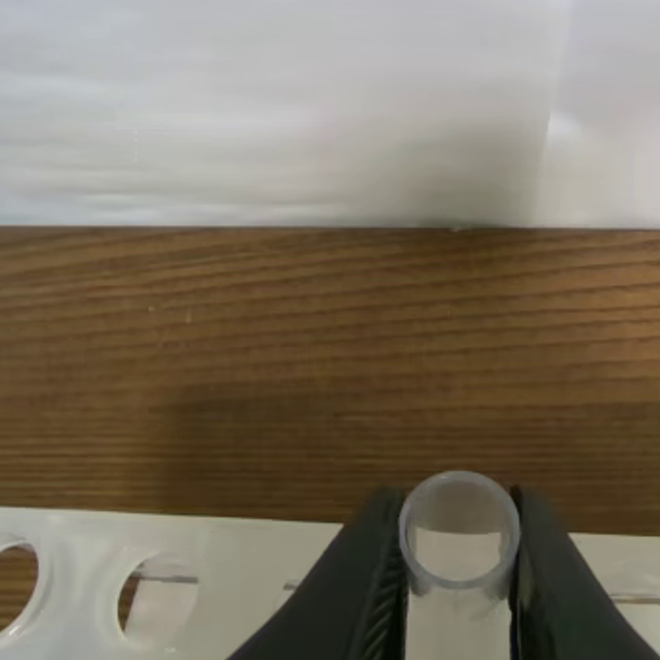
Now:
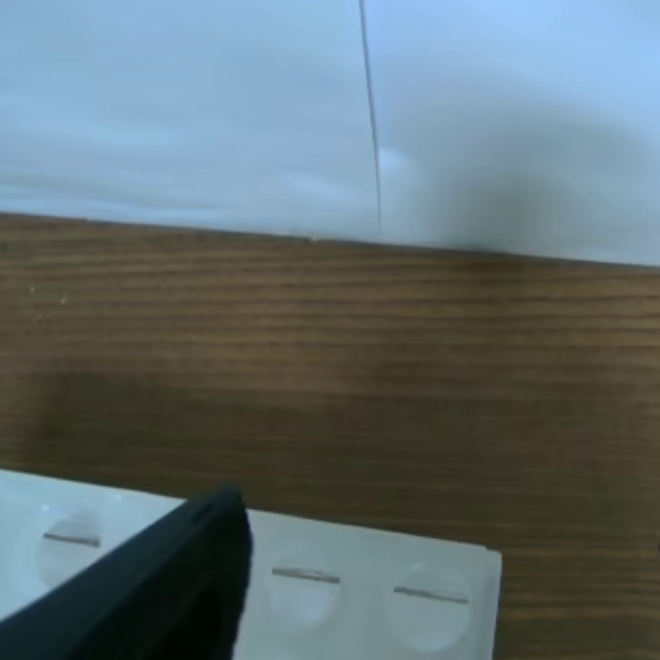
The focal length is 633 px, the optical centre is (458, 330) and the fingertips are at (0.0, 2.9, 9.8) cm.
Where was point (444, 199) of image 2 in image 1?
[619, 170]
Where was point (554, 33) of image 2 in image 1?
out of view
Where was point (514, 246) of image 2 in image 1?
out of view
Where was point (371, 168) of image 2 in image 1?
[536, 141]
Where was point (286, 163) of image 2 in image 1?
[436, 141]
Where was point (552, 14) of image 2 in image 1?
out of view
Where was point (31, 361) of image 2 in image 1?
[165, 391]
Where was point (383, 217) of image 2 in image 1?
[539, 196]
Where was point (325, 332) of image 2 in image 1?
[489, 335]
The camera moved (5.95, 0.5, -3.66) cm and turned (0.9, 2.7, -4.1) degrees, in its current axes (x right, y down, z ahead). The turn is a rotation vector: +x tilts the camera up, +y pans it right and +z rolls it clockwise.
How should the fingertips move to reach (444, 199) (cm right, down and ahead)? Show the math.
Same point in image 1: (619, 170)
Lens distortion: small
With the camera's turn undone = (619, 170) rotated by (-0.9, -2.7, 4.1) degrees = (598, 193)
Disparity in x = 598 - 444 = 154 px
Pixels from centre = 598 - 458 = 140 px
Depth = (focal length × move right - pixels from centre × move ahead) / disparity = (633 × 5.95 - 140 × (-3.66)) / 154 = (3766.35 - (-512.4)) / 154 = 4278.75 / 154 = 27.8 cm
Right of the camera = (x - centre x) × depth / focal length = (444 - 458) × 27.8 / 633 = -0.6 cm
Down from the camera = (y - centre y) × depth / focal length = (199 - 330) × 27.8 / 633 = -5.8 cm
From the fingertips = (right, down, depth) - fingertips = (-0.6, -5.8, 27.8) - (0.0, 2.9, 9.8) = (-0.6, -8.7, 18.0) cm
Would the fingertips close on that exact spot? no
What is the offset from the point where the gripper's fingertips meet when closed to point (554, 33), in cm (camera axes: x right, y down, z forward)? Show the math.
Same point in image 1: out of view, so can't triangulate
Depth by eye ≈ 20.6 cm
Right of the camera = (x - centre x) × depth / focal length = (554 - 458) × 20.6 / 633 = 3.1 cm
Down from the camera = (y - centre y) × depth / focal length = (33 - 330) × 20.6 / 633 = -9.7 cm
From the fingertips = (right, down, depth) - fingertips = (3.1, -9.7, 20.6) - (0.0, 2.9, 9.8) = (3.1, -12.6, 10.8) cm
Would the fingertips close on that exact spot? no
